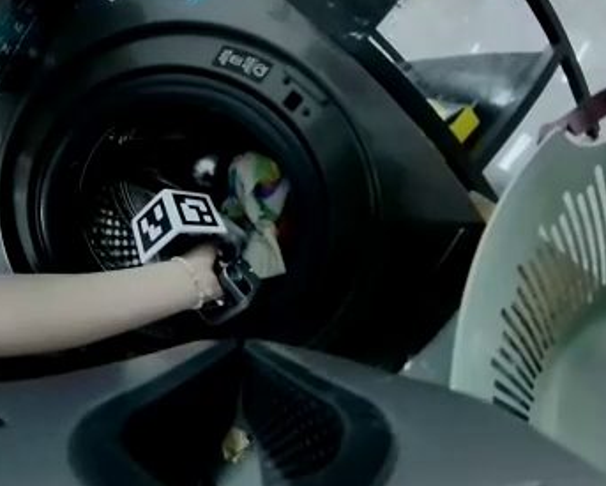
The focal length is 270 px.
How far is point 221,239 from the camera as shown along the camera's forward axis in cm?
30.2

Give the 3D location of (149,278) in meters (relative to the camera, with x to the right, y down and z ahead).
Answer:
(-0.149, 0.038, 0.234)

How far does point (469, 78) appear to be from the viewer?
2.202ft

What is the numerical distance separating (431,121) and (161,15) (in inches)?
19.95

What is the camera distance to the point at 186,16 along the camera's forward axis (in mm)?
186

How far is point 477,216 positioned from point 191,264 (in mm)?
429

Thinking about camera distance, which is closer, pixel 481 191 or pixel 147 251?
pixel 147 251

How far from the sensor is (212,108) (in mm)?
246

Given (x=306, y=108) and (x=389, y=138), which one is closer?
(x=306, y=108)

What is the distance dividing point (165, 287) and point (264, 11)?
302mm

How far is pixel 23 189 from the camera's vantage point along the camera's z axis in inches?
8.24

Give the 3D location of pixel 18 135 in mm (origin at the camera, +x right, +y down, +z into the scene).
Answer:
(-315, -115, 178)

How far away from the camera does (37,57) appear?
0.497 ft

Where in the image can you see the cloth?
[258, 198]

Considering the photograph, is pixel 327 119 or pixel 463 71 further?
pixel 463 71

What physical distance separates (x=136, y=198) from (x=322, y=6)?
65.3cm

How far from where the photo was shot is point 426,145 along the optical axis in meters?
0.328

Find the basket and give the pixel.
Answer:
[525, 287]

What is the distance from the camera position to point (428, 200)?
0.360 meters
